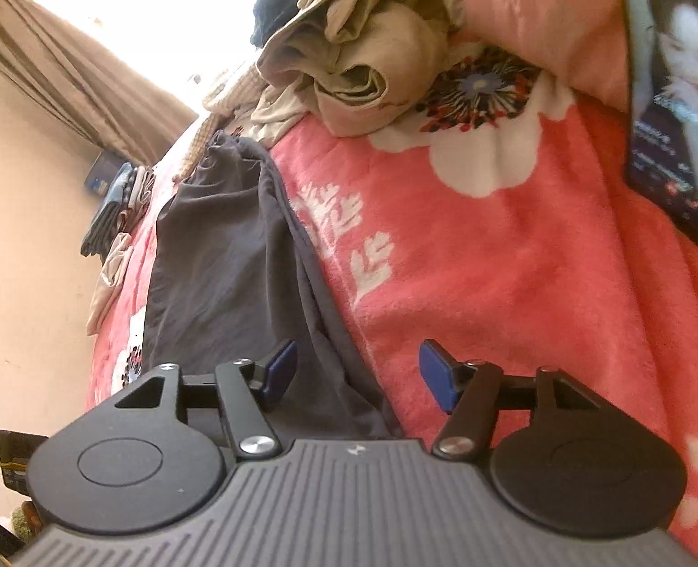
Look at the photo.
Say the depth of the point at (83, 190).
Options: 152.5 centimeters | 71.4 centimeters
152.5 centimeters
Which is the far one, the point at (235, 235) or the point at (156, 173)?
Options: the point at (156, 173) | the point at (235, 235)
the point at (156, 173)
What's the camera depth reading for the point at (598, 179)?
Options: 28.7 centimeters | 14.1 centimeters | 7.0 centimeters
14.1 centimeters
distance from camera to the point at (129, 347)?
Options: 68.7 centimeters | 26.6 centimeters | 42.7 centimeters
42.7 centimeters
